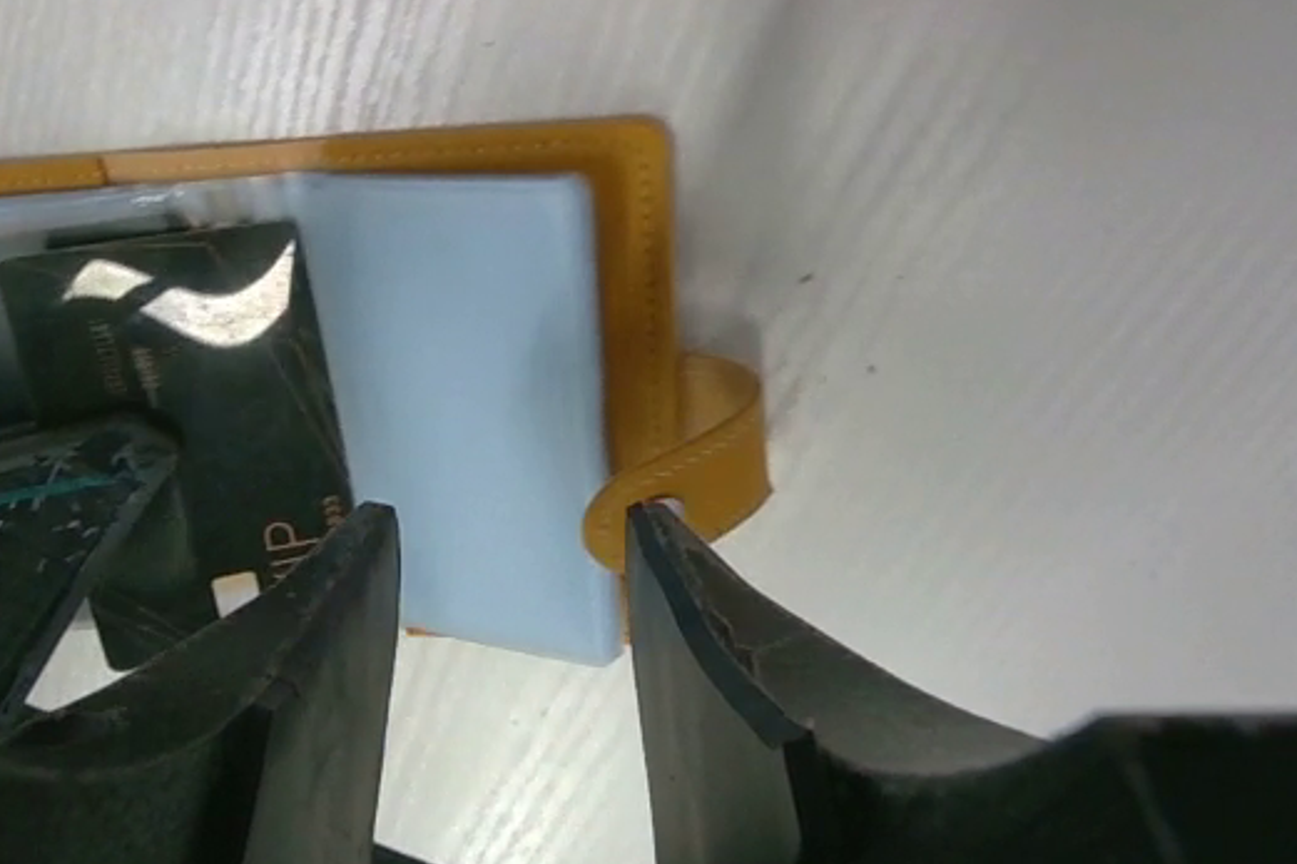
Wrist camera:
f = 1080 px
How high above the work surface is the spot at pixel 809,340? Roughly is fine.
0 cm.
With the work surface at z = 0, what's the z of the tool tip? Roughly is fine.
6 cm.
